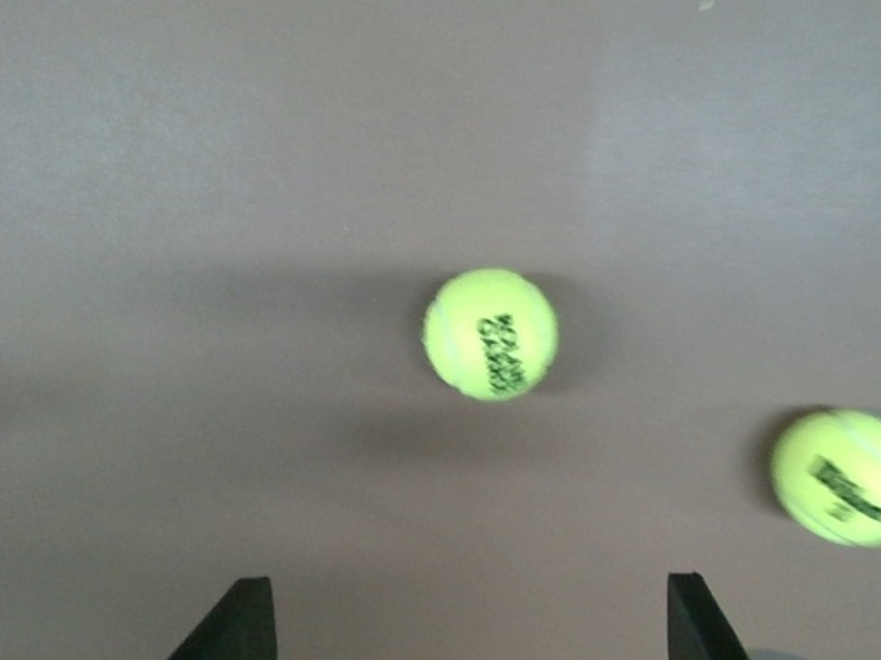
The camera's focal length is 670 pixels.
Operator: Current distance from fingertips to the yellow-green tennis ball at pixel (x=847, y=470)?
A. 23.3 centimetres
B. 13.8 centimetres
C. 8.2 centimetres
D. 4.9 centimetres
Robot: A
